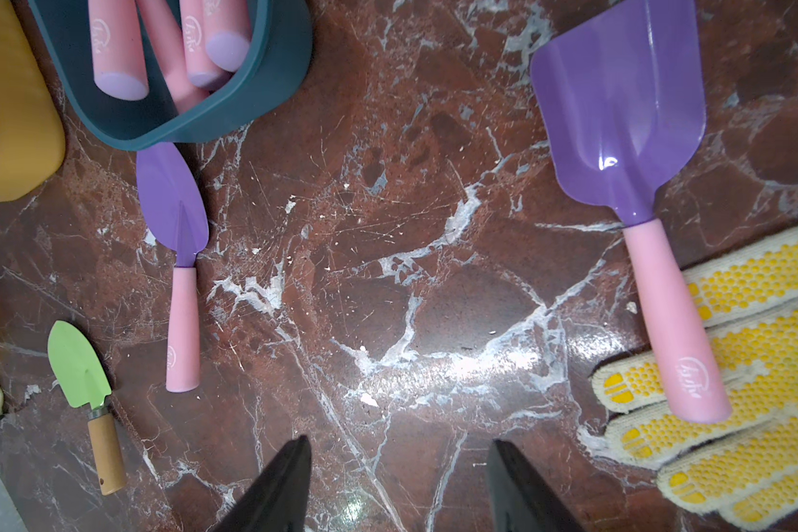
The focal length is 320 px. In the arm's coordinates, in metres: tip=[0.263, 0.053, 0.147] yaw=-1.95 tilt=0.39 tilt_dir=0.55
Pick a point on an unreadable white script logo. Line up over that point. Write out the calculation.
Unreadable white script logo: pixel (693, 374)
Where the gripper would land: (463, 298)
Gap right in the picture ≈ 0.123 m
Gap up in the picture ≈ -0.017 m
Picture right, in the arm's axes = (cos(yaw), sin(yaw)) = (cos(-1.95), sin(-1.95)) = (-0.370, -0.929)
Picture up, in the arm's axes = (-sin(yaw), cos(yaw)) = (0.929, -0.370)
Move = gap right × picture right + gap up × picture up = 0.123 × (-0.370, -0.929) + (-0.017) × (0.929, -0.370) = (-0.061, -0.108) m
Target = tip + move = (0.263, 0.053) + (-0.061, -0.108) = (0.202, -0.055) m
Length of the move = √((-0.061)² + (-0.108)²) = 0.124 m
Lined up before the move (within 0.02 m)? 0.124 ≥ 0.02, so no
